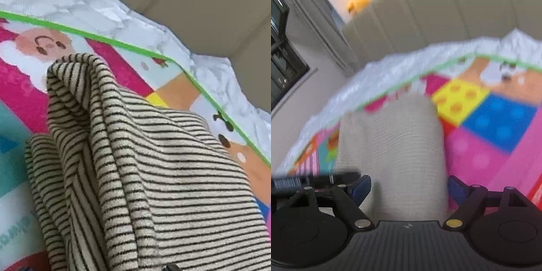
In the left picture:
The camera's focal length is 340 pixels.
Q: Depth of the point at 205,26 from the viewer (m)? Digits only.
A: 0.598
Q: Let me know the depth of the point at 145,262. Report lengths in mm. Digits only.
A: 117
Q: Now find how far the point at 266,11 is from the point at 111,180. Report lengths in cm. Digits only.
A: 57.9
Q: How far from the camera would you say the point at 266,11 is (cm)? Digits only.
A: 57.8
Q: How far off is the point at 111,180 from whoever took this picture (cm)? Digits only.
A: 12.5
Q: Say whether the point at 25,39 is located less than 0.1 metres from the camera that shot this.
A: No.
